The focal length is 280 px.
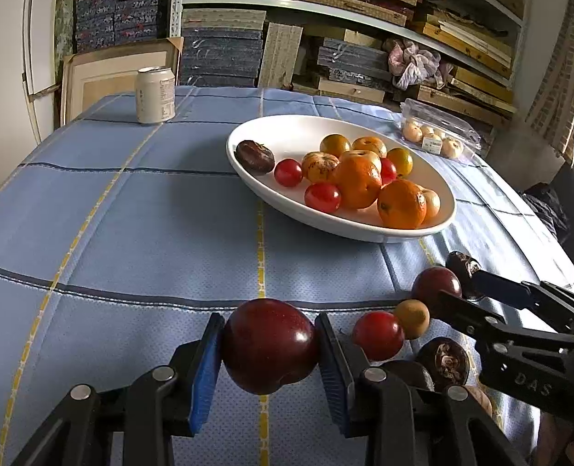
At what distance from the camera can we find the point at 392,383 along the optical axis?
0.070 m

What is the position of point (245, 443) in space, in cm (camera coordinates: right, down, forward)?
(-1.9, 10.5, 11.2)

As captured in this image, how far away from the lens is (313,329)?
10.7cm

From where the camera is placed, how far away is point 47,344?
0.398 ft

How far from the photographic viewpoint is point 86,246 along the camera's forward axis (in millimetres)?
188

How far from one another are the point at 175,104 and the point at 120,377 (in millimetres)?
492

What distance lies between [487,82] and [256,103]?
148.5 centimetres

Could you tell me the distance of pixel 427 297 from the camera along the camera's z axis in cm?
17.9

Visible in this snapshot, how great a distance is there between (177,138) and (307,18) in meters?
1.248

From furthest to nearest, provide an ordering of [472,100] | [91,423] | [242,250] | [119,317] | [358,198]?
[472,100]
[358,198]
[242,250]
[119,317]
[91,423]

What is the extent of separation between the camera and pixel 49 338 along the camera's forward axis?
0.409ft

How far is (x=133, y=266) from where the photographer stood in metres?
0.184

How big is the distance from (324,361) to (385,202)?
16.6 cm

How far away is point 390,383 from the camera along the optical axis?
7.1cm

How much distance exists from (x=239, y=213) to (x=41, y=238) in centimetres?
18.8

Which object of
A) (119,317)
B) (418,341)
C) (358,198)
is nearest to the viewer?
(119,317)

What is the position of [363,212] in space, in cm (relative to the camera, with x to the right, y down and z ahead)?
(7.2, -2.0, 26.3)

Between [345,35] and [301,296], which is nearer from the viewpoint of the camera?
[301,296]

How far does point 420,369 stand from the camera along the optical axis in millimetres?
131

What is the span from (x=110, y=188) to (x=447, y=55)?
5.518 feet

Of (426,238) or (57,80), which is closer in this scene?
(426,238)

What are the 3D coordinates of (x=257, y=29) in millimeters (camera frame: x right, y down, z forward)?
(-122, -965, 1077)

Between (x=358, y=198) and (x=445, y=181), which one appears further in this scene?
(x=445, y=181)
